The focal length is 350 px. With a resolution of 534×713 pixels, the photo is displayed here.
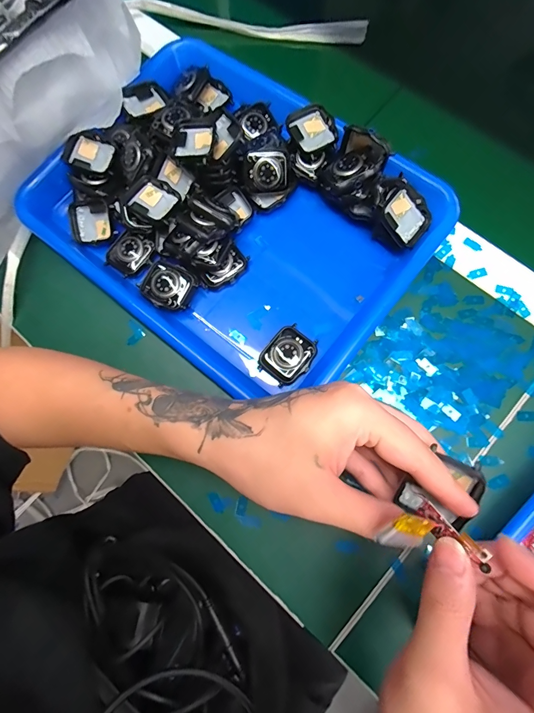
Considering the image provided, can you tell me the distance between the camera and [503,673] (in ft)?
0.542

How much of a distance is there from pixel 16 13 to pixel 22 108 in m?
0.062

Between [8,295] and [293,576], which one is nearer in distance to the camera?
[293,576]

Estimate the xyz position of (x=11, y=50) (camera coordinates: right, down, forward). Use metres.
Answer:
(-0.184, -0.221, 0.250)

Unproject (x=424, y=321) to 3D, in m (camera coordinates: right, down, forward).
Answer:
(0.135, -0.030, 0.297)

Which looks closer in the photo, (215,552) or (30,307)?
(30,307)

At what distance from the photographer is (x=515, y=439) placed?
0.898 feet

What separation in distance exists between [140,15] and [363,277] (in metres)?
0.403

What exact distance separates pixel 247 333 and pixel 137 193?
0.158 m

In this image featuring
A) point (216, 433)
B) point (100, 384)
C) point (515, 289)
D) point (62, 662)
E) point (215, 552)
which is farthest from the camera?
point (215, 552)

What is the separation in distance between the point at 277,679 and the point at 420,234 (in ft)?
1.481

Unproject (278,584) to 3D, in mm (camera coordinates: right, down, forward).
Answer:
(9, 174, 264)

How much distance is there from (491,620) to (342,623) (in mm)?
110

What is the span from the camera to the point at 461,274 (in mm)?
306

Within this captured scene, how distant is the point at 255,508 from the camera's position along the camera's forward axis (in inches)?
10.90

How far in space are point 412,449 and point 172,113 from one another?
1.098 ft

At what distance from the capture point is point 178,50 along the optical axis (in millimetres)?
345

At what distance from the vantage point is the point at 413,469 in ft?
0.561

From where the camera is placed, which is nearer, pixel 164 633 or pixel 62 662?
pixel 62 662

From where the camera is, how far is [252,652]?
321 millimetres

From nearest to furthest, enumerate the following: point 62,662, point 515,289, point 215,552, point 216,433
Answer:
point 216,433, point 62,662, point 515,289, point 215,552

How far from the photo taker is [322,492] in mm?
170

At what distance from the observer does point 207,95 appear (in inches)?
13.87
